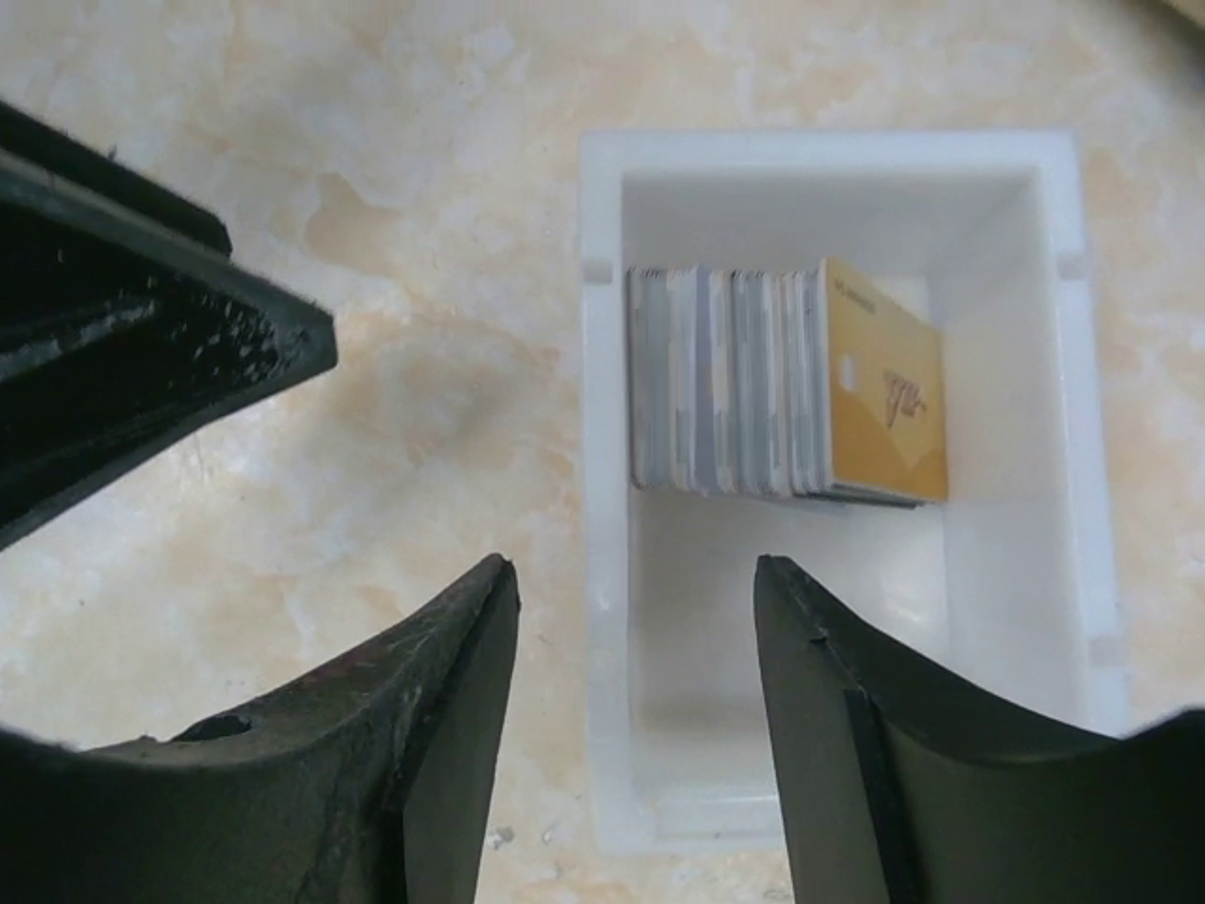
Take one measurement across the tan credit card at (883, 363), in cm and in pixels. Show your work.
Physical size: about 5.4 cm
Edges: (880, 291), (891, 493)
Apparent size = sqrt((891 - 880)^2 + (493 - 291)^2) = 202 px
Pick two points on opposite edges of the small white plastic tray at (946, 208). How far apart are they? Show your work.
Physical size: about 11.8 cm
Edges: (587, 493), (1106, 482)
Apparent size = sqrt((1106 - 587)^2 + (493 - 482)^2) = 519 px
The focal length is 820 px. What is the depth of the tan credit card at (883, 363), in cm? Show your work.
Depth = focal length * physical size / apparent size = 820 * 5.4 / 202 = 21.9 cm
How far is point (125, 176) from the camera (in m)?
0.163
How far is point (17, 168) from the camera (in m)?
0.104
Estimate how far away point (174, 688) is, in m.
0.251
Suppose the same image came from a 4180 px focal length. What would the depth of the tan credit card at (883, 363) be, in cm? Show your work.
Depth = focal length * physical size / apparent size = 4180 * 5.4 / 202 = 111.7 cm
